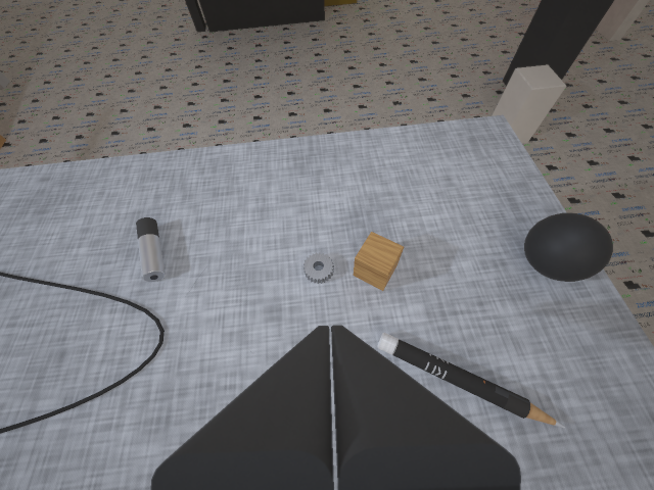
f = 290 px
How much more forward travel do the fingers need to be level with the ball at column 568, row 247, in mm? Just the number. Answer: 77
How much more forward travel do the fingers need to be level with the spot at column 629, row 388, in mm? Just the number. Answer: 60
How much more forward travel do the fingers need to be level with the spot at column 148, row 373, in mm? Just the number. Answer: 81
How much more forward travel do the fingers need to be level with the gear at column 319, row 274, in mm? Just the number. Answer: 117
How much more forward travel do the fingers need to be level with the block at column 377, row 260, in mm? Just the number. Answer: 92
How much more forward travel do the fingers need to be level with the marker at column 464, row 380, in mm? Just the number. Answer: 57
